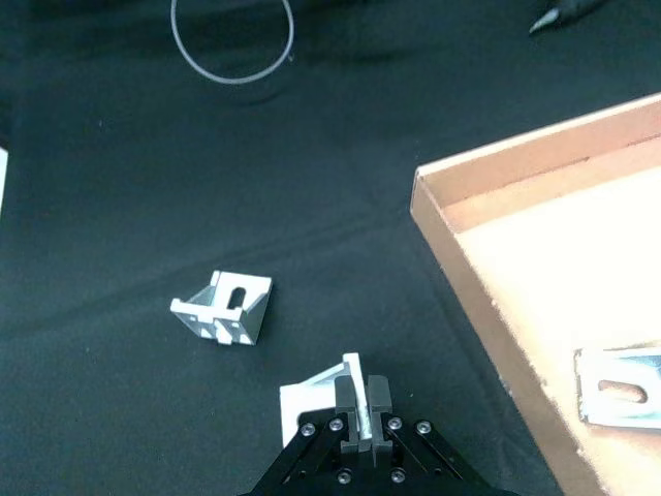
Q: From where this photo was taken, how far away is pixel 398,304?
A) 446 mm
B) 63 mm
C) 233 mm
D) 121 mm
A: C) 233 mm
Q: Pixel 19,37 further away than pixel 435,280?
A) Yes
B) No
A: A) Yes
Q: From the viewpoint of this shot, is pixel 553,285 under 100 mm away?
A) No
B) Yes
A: A) No
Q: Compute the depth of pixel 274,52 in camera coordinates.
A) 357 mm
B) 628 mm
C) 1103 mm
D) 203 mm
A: A) 357 mm
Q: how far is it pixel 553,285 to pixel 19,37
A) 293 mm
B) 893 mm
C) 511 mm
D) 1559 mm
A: C) 511 mm
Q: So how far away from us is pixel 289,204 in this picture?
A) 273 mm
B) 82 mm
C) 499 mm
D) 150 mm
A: A) 273 mm
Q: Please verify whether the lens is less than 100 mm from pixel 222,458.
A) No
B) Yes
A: A) No
